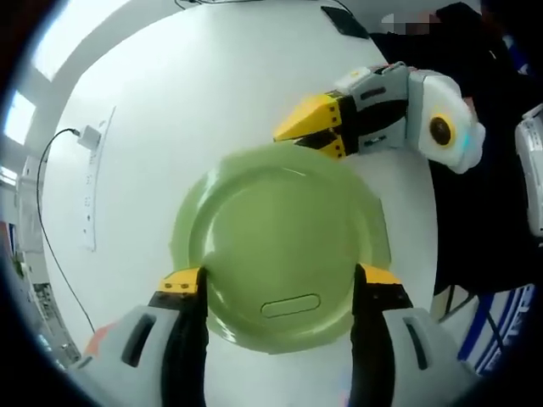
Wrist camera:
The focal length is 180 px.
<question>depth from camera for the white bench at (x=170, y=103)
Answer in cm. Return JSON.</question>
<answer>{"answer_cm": 21.5}</answer>
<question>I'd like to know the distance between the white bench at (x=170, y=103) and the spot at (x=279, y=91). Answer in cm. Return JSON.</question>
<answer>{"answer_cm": 17.0}</answer>
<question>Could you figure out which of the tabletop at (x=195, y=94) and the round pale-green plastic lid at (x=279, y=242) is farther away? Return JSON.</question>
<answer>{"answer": "tabletop"}</answer>
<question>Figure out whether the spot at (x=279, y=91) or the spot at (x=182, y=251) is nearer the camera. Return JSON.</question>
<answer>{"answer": "spot at (x=182, y=251)"}</answer>
